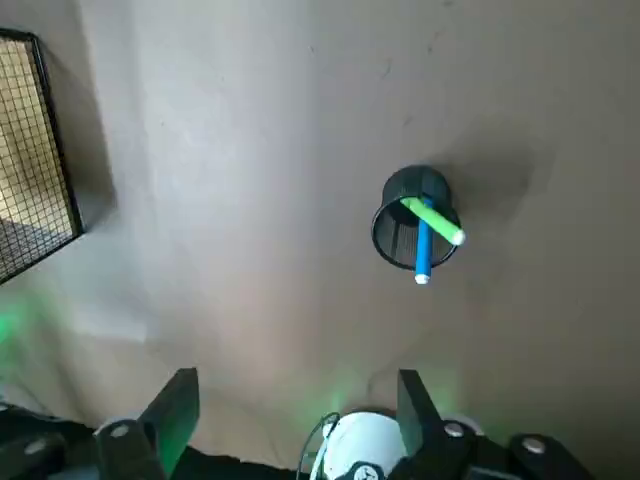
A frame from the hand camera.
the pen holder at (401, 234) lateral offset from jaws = 10.6 centimeters right
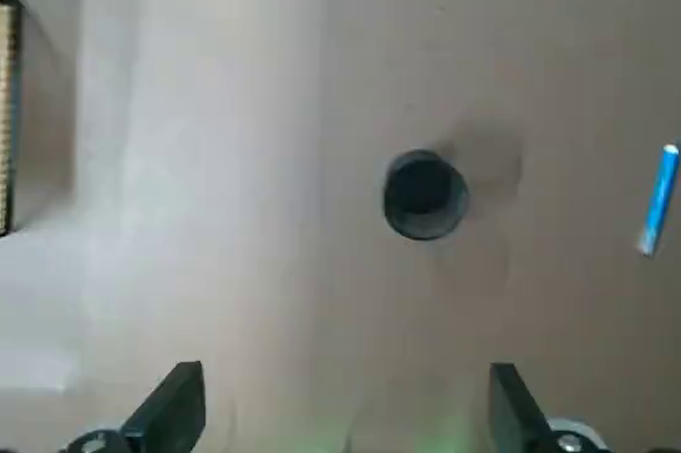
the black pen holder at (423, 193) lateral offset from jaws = 6.5 centimeters right
